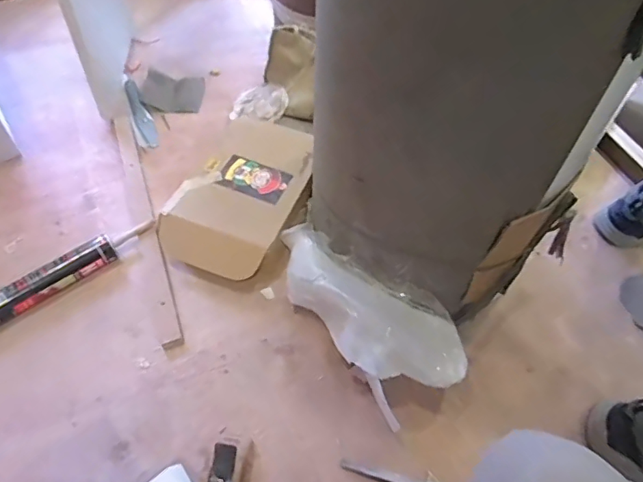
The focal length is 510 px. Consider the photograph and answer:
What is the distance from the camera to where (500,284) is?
722 millimetres

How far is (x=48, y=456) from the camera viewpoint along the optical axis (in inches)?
27.72

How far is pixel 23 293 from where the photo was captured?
0.82 metres

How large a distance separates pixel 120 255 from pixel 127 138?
30.1 centimetres

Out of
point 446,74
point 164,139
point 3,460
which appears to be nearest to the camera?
point 446,74

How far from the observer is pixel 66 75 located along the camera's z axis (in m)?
1.17

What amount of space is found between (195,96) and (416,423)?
85.2 centimetres

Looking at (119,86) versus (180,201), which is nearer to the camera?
(180,201)

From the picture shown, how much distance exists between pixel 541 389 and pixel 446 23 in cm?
56.4

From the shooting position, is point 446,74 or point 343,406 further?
point 343,406

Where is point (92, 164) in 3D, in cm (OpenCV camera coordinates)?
(-46.2, -15.4, 102.0)

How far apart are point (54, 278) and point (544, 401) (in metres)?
0.80

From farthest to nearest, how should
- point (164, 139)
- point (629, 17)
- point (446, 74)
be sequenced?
point (164, 139)
point (446, 74)
point (629, 17)

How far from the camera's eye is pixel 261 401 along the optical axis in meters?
0.75

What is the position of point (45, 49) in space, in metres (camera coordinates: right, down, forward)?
(-0.660, -0.457, 1.206)

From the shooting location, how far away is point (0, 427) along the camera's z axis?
0.75 metres

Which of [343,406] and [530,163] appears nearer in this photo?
[530,163]

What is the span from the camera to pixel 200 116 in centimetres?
113.3

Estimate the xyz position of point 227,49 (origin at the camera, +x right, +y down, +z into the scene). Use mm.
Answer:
(-237, -483, 1271)

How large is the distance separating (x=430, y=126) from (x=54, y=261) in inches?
26.00

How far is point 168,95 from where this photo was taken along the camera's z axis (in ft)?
3.78

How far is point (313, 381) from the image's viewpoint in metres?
0.78

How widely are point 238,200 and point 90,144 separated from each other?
1.316 ft
